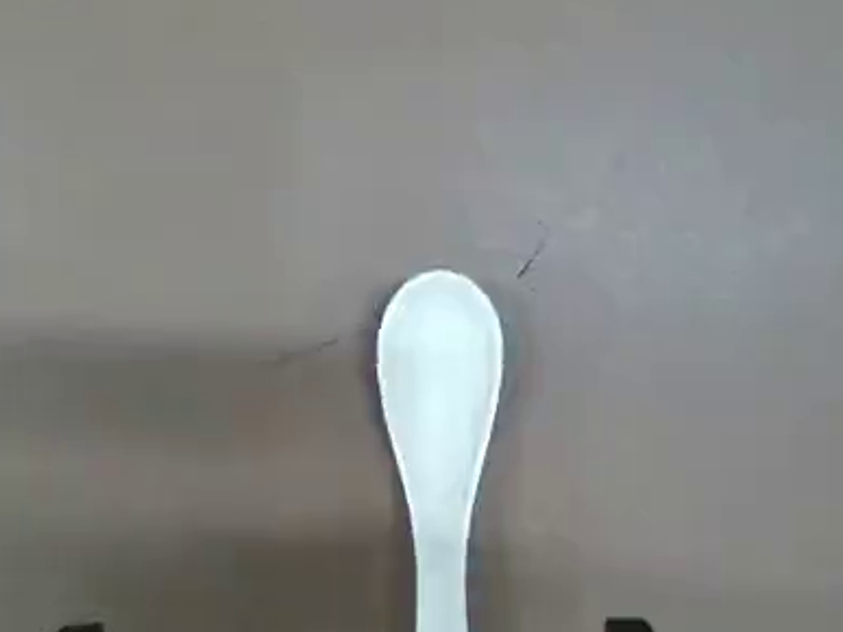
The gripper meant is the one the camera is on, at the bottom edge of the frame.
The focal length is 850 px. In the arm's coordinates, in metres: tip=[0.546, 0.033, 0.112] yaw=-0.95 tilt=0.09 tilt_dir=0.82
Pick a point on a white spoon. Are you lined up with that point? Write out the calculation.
White spoon: at (438, 334)
Where the gripper would land: (389, 504)
Offset right in the image: about 0.015 m
Offset up in the image: about 0.052 m
Image right, in the arm's axes = (cos(yaw), sin(yaw)) = (cos(-0.95), sin(-0.95)) = (0.582, -0.813)
Image up, in the arm's axes = (-sin(yaw), cos(yaw)) = (0.813, 0.582)
Move = offset right * image right + offset up * image up = 0.015 * (0.582, -0.813) + 0.052 * (0.813, 0.582) = (0.051, 0.018) m
Goal = tip + move = (0.546, 0.033) + (0.051, 0.018) = (0.597, 0.051) m
Distance to move = sqrt(0.051^2 + 0.018^2) = 0.054 m
Lined up (within 0.02 m)? 0.054 >= 0.02, so no
